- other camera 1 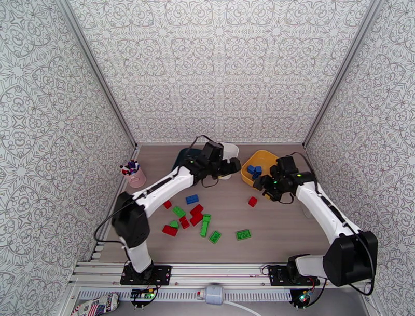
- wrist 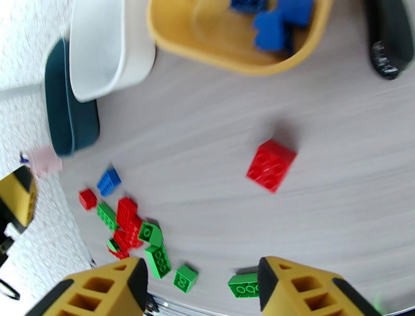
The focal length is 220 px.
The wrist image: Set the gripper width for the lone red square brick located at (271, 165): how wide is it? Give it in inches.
approx. 1.2 inches

